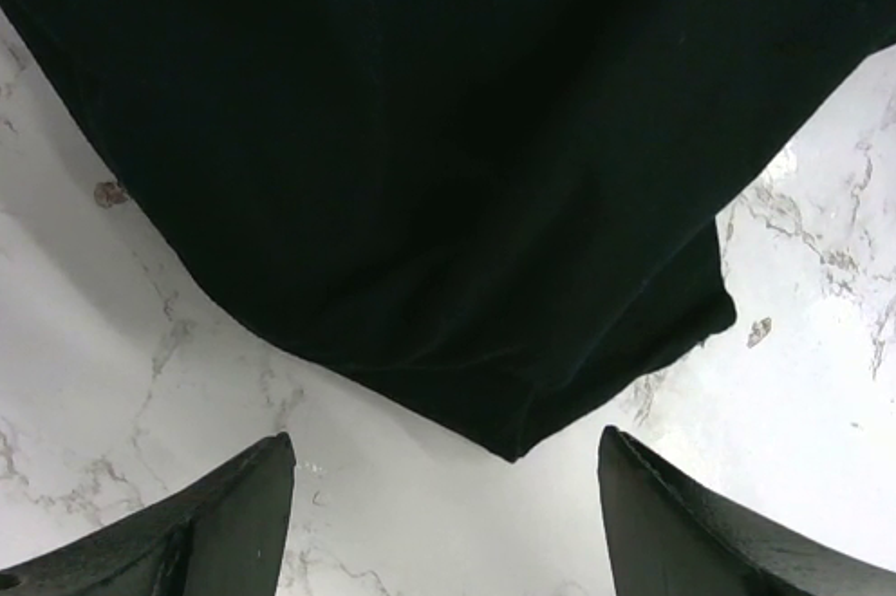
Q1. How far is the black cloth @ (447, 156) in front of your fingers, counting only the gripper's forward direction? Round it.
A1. 7 centimeters.

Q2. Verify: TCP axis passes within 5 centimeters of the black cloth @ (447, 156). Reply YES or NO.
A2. YES.

